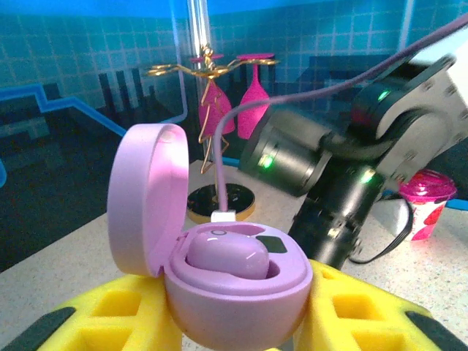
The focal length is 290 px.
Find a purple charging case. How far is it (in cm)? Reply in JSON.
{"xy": [224, 311], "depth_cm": 5.8}
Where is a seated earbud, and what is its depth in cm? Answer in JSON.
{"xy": [236, 254], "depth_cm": 6.7}
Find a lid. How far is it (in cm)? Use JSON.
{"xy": [428, 183], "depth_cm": 45.4}
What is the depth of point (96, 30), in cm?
56.7
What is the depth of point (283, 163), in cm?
22.8
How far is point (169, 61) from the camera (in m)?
0.742
